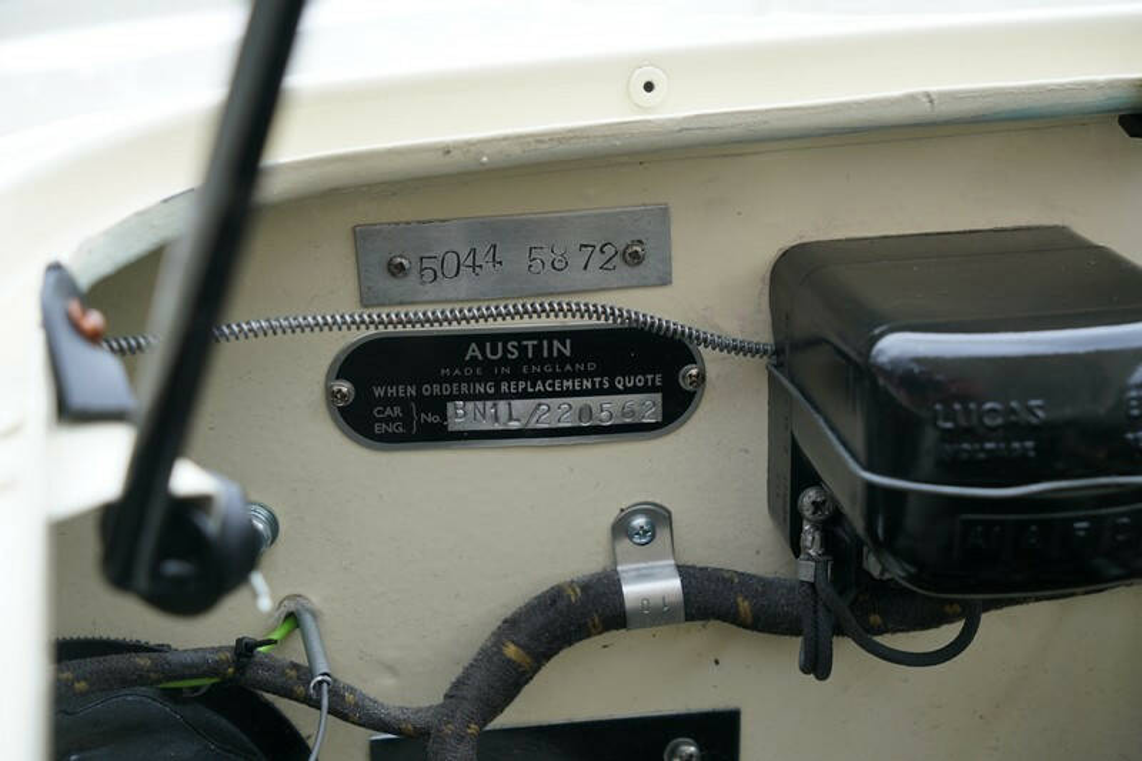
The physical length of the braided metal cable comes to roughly 0.172 m.
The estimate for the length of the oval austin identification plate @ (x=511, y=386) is 0.100 m.
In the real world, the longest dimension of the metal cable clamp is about 0.034 m.
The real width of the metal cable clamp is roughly 0.015 m.
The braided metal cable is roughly 0.004 m across.
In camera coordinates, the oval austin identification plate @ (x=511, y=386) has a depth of 0.510 m.
